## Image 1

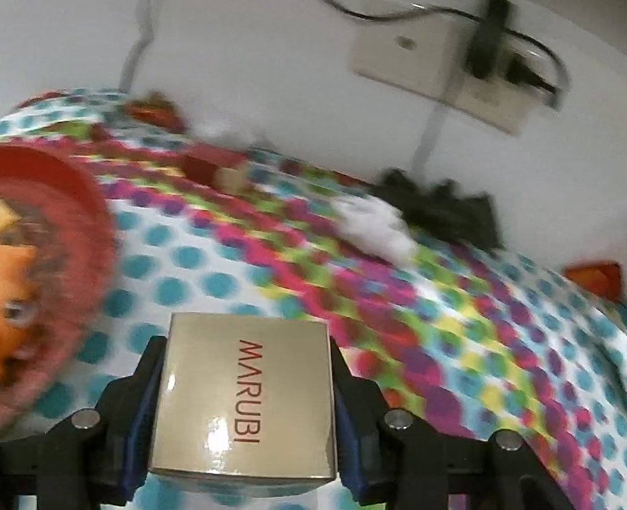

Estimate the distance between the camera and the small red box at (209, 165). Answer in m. I'd say 0.328 meters.
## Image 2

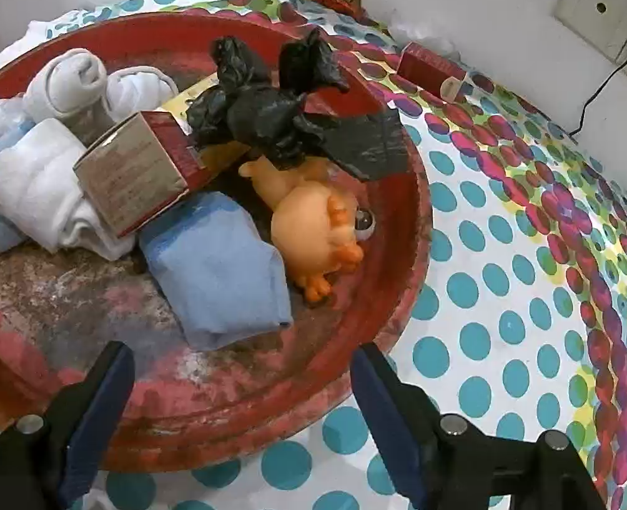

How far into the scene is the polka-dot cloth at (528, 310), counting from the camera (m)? 0.237 meters, roughly.
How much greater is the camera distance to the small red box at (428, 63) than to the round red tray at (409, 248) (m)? The small red box at (428, 63) sits 0.110 meters further back.
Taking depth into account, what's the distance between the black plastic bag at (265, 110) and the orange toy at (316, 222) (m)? About 0.055 meters apart.
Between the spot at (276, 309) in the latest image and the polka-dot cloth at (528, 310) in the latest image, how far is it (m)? Close to 0.185 meters.
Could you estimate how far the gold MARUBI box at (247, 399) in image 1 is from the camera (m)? Approximately 0.086 meters.
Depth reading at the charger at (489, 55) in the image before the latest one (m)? Around 0.245 meters.
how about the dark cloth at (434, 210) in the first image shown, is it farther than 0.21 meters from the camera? yes
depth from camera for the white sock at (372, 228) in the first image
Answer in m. That's 0.305 meters.
